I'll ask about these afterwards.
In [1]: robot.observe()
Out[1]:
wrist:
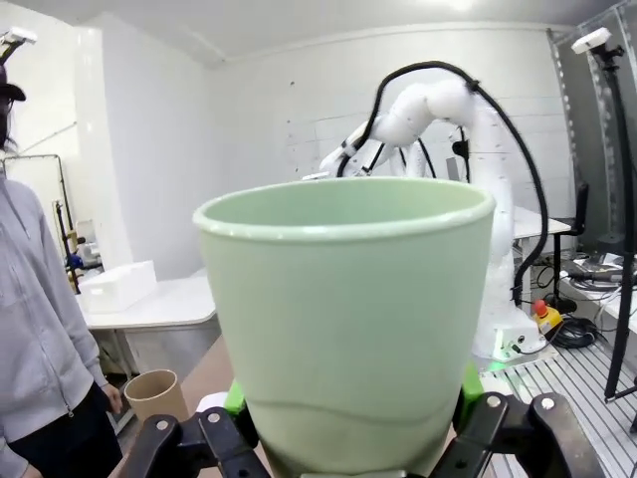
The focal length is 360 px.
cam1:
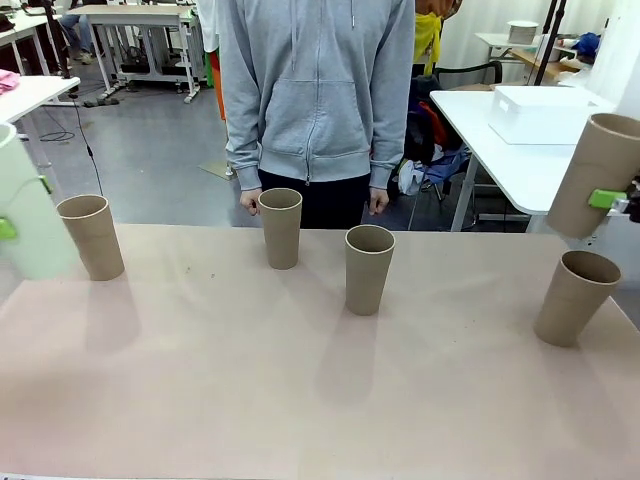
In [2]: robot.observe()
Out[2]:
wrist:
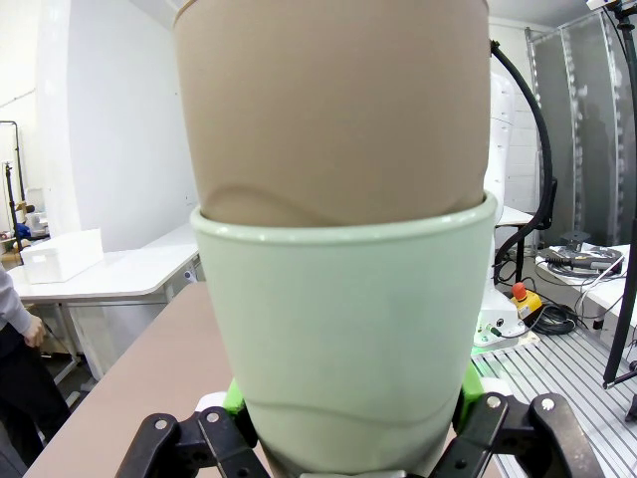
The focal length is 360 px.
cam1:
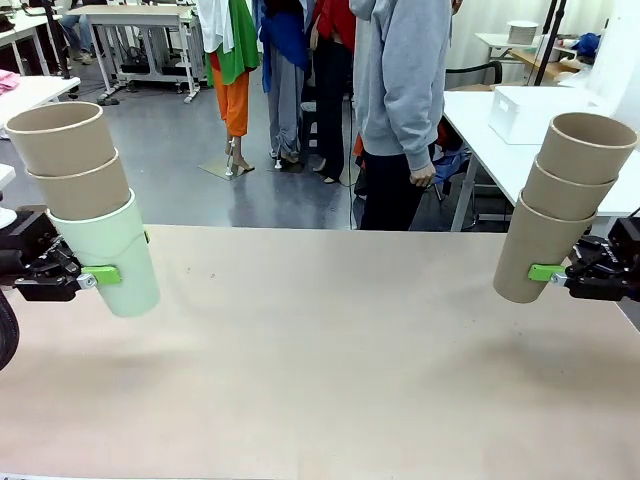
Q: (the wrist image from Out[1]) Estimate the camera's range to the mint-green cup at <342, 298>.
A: 0.06 m.
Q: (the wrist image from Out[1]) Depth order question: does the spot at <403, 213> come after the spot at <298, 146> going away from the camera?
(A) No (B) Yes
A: A
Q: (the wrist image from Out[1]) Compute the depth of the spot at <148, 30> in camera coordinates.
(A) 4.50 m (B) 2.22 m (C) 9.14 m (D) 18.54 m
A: B
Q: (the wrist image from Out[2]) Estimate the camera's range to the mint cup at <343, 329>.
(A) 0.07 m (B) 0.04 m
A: A
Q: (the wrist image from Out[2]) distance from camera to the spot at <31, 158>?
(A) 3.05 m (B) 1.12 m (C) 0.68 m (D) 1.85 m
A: A
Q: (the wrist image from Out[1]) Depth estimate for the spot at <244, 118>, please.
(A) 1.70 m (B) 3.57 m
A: B
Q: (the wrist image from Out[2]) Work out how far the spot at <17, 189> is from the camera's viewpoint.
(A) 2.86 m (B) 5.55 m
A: A
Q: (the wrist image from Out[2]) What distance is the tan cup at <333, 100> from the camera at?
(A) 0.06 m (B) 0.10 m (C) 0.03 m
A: A
